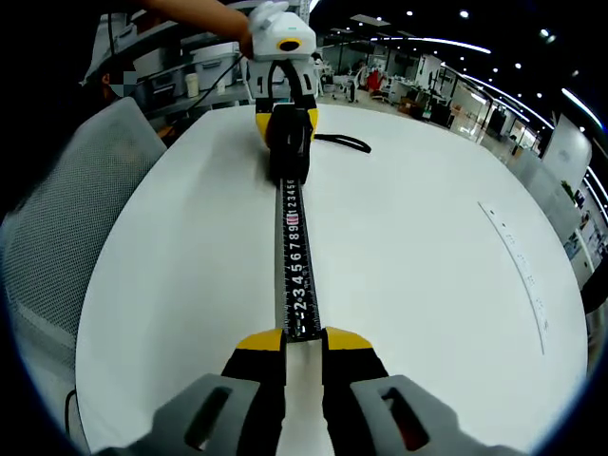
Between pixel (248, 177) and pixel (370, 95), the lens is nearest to pixel (248, 177).
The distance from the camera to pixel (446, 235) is 20 cm.
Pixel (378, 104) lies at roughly 352 cm from the camera.
